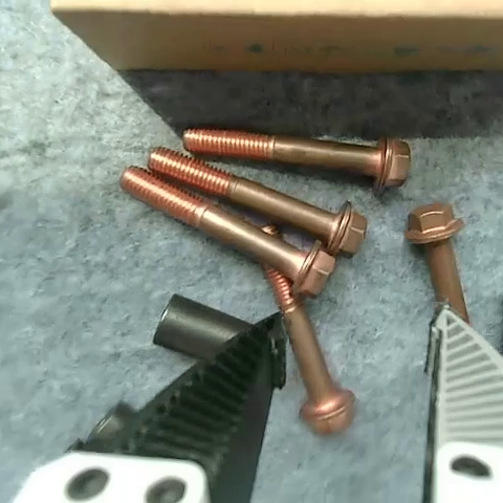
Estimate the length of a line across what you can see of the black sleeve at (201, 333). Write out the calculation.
Real size ≈ 1.7 cm
Endpoints: (193, 357), (211, 308)
Size in the image = √((211 − 193)² + (357 − 308)²) = 52 px
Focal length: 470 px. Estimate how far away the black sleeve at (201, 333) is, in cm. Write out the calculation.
Distance = focal length × real size ÷ size in the image = 470 × 1.7 ÷ 52 = 15.4 cm
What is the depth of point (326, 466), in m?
0.179
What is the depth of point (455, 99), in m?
0.173
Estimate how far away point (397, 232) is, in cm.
17.4
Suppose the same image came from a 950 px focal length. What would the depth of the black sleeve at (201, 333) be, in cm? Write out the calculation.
Distance = focal length × real size ÷ size in the image = 950 × 1.7 ÷ 52 = 31.1 cm
